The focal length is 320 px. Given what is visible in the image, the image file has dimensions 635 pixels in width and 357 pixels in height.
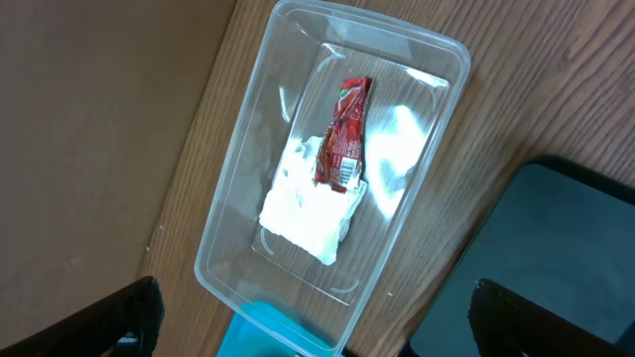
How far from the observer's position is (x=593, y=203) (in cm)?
29.9

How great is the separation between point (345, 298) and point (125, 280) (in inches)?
14.71

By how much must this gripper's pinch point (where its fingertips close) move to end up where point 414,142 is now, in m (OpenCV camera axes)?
(0.110, -0.074, 0.261)

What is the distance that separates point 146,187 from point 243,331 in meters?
0.25

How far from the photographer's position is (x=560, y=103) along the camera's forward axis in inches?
11.98

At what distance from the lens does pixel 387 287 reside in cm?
38.2

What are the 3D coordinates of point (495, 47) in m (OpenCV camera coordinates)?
(0.181, -0.131, 0.320)

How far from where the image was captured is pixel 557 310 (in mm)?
317

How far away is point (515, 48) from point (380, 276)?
0.925 ft

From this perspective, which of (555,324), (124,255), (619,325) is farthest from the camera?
(124,255)

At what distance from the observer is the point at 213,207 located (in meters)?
0.35

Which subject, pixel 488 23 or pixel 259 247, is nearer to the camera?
pixel 488 23

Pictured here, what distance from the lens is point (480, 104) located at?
0.33 meters

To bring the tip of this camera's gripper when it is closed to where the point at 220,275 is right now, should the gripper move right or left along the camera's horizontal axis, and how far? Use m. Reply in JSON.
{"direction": "left", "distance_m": 0.109}

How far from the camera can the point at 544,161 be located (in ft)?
1.02

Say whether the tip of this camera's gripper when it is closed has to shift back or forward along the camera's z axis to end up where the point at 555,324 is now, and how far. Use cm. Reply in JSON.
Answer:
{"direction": "back", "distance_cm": 3.0}

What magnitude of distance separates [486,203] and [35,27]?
444mm

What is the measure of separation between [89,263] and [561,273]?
570mm

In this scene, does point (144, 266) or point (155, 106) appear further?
point (144, 266)

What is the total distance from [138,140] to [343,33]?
0.29m

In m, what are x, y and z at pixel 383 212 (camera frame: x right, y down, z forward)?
(0.080, 0.041, 0.376)

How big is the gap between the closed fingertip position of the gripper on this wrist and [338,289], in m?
0.33

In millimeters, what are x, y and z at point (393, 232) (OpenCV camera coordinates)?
(91, 64, 373)

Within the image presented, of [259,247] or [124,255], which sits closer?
[259,247]

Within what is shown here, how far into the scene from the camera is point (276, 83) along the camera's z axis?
345 mm

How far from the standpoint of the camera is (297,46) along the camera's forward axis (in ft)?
1.14

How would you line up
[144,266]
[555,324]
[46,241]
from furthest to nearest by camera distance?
1. [144,266]
2. [46,241]
3. [555,324]
